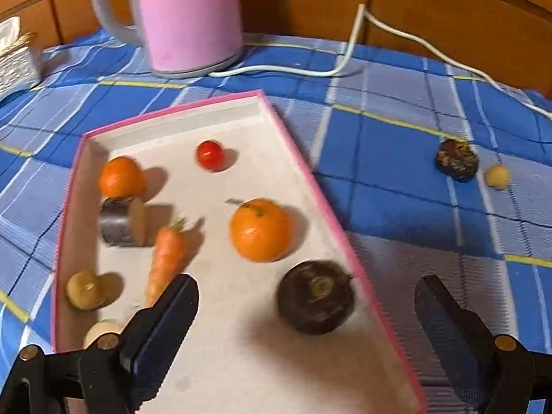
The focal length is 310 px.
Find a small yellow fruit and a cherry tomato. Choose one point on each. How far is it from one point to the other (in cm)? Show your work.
Small yellow fruit: pixel (497, 177), depth ≈ 26.3 cm
Cherry tomato: pixel (211, 157), depth ≈ 24.1 cm
Offset in the image plane ≈ 26.5 cm
Depth offset = 26.3 − 24.1 = 2.2 cm
Straight-line distance = √(offset in the image plane² + depth offset²) = √(26.5² + 2.2²) = 26.6 cm
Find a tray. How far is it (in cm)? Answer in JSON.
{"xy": [258, 403], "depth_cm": 13.8}
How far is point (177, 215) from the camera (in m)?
0.221
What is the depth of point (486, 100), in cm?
38.1
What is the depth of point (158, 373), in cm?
6.9
